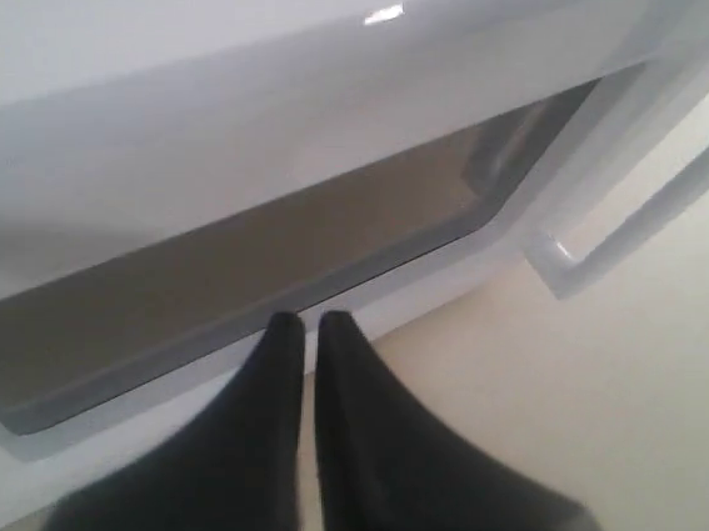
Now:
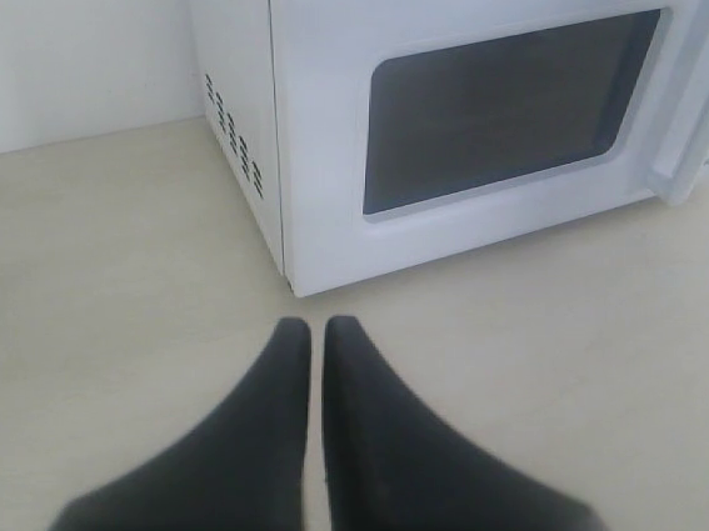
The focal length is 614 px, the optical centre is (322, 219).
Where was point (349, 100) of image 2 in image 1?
out of view
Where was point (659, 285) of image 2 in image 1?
[507, 401]
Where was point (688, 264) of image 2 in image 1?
[541, 348]
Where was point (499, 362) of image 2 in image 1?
out of view
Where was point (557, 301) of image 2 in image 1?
hidden
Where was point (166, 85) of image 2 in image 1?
out of view
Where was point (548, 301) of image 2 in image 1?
hidden
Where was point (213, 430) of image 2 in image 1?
on the gripper
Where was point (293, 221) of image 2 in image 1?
out of view
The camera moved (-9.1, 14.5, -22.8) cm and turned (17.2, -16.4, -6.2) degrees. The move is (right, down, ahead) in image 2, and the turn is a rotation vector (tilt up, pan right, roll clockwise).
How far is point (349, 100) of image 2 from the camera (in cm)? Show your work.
In image 1: out of view, so can't triangulate
Depth ≈ 35.5 cm
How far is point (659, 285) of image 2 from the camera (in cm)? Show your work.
In image 1: (507, 401)
Lens distortion: small
Without the rotation = (507, 401) rotated by (-17.2, 16.4, 6.2) degrees = (738, 719)
Shift in y = 719 − 285 = 434 px
Pixels from centre = 719 − 219 = 500 px
Depth = (focal length × move down − pixels from centre × move ahead) ÷ shift = (614 × 14.5 − 500 × (-22.8)) ÷ 434 = (8903 − (-11400)) ÷ 434 = 20303 ÷ 434 = 46.8 cm
